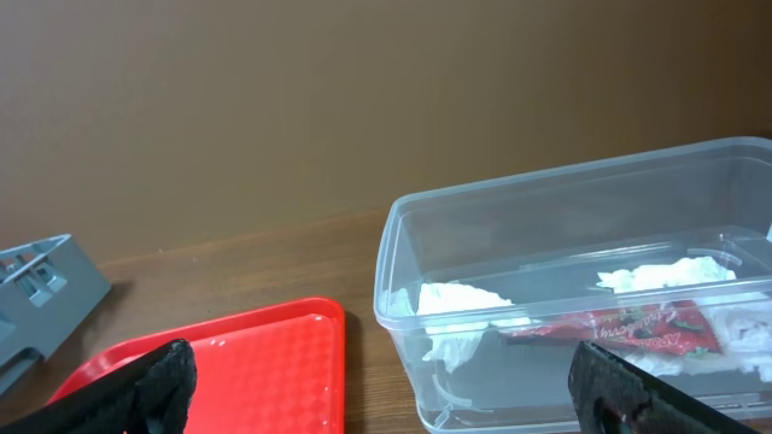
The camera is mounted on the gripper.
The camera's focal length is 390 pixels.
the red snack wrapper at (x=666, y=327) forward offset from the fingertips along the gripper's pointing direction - 0.134 m.
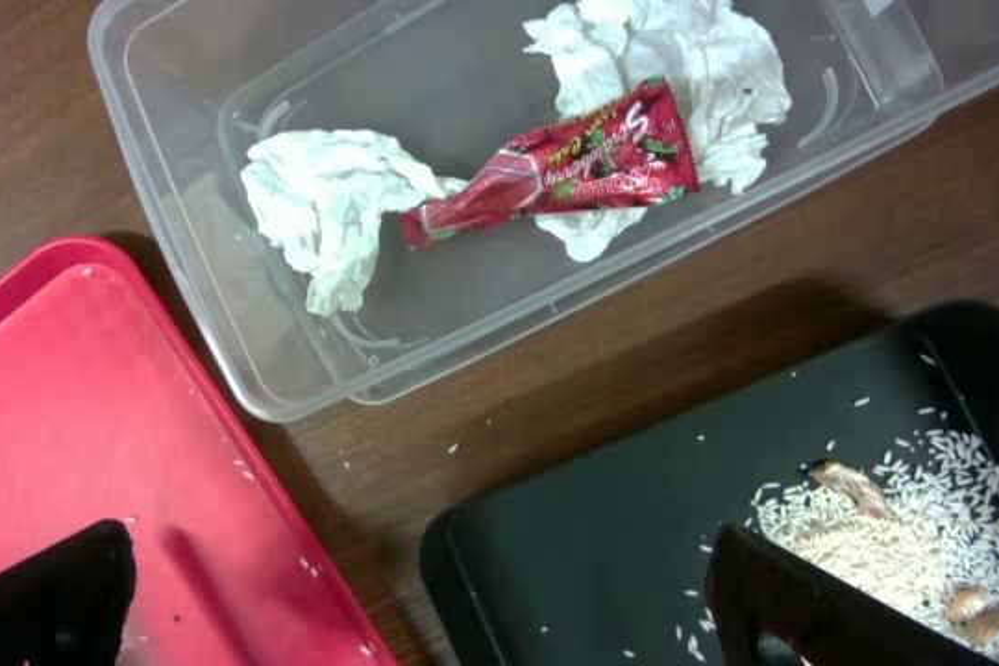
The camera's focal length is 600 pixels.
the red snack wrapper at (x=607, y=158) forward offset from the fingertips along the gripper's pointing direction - 0.207 m.
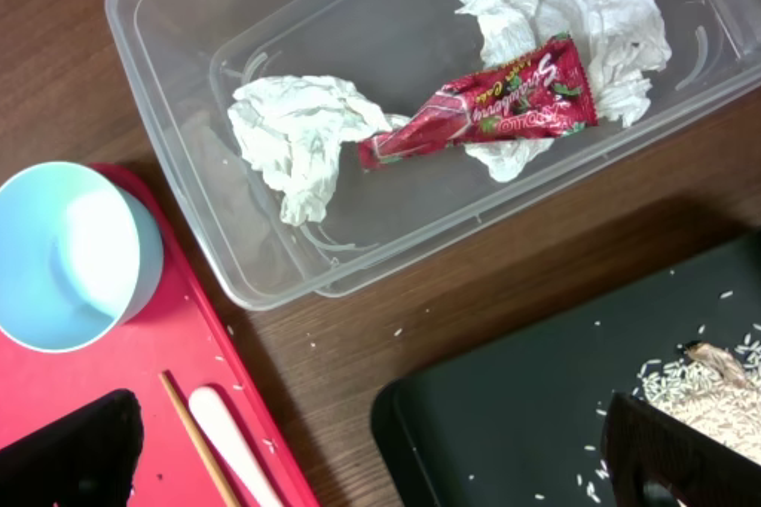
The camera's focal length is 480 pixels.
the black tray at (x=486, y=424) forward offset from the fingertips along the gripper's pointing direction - 0.152 m.
